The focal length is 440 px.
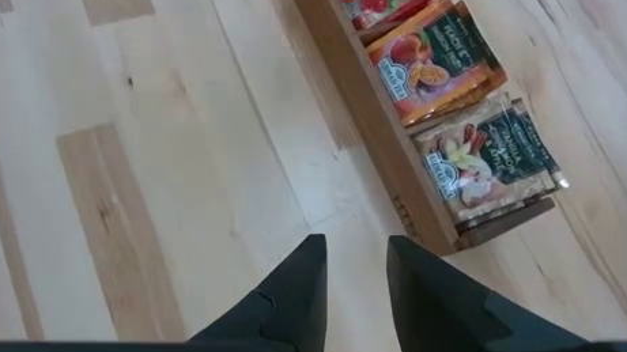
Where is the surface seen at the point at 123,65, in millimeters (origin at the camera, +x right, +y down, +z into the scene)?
(-133, -77, 308)

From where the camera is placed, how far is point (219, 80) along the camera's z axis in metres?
0.32

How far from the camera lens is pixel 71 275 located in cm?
26.3

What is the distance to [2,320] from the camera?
0.25 meters

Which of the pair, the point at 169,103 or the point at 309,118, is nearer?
the point at 169,103

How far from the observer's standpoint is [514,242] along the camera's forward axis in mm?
337

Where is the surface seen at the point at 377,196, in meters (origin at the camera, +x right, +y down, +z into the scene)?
(0.046, 0.015, 0.322)

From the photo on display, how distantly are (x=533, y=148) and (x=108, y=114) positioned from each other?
0.909 feet

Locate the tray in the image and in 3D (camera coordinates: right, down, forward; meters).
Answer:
(354, 103), at (0.030, -0.053, 0.323)

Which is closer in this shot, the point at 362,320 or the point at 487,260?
the point at 362,320

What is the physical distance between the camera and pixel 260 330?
0.202 ft

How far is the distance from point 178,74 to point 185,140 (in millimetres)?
51

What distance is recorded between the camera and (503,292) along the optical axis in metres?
0.32

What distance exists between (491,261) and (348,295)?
11.4cm

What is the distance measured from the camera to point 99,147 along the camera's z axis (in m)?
0.29

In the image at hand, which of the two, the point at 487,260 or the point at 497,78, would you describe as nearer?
the point at 497,78

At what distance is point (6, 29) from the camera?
298mm

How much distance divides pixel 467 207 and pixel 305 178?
0.362ft
